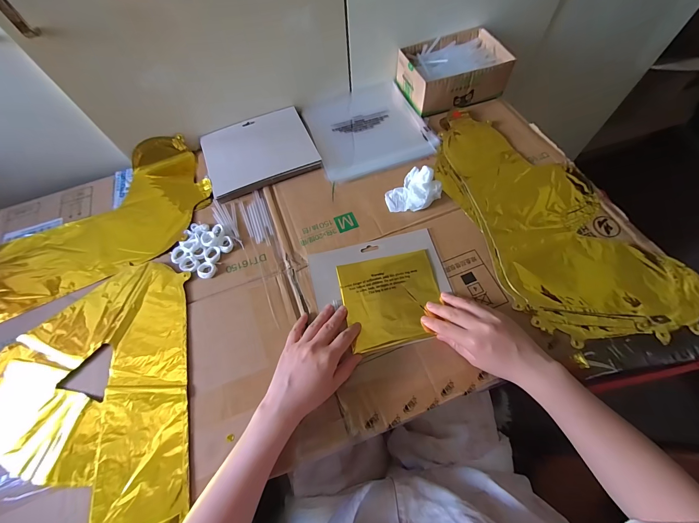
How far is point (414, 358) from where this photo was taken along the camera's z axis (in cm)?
39.8

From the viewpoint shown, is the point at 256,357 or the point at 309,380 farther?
the point at 256,357

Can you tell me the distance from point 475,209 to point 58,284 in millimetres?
684

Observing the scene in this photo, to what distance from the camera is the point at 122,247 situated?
50.5 cm

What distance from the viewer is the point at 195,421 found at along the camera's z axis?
378 millimetres

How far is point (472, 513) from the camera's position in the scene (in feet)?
1.09

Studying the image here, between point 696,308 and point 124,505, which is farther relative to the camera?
point 696,308

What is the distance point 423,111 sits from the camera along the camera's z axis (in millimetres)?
588

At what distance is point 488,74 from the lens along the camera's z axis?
563 millimetres

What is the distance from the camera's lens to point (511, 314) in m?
0.42

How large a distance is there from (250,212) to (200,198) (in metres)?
0.10

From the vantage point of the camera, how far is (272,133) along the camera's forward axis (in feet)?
1.90

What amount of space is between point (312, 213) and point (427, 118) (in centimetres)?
31.4

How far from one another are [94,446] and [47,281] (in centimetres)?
28.8

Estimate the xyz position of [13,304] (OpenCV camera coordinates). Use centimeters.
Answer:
(-53.2, 6.9, 47.6)

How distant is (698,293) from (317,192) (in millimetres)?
576

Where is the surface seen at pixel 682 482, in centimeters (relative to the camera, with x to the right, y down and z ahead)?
(32.3, 21.5, 29.1)

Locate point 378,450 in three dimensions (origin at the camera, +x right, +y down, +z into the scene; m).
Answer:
(0.051, 0.331, 0.525)

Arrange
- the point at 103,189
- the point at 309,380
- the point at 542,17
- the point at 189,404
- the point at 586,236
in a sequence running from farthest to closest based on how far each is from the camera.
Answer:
1. the point at 542,17
2. the point at 103,189
3. the point at 586,236
4. the point at 189,404
5. the point at 309,380

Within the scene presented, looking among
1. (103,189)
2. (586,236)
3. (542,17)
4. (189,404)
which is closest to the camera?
(189,404)

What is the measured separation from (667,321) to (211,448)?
24.24 inches

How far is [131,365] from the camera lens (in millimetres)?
405

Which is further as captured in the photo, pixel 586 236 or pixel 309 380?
pixel 586 236
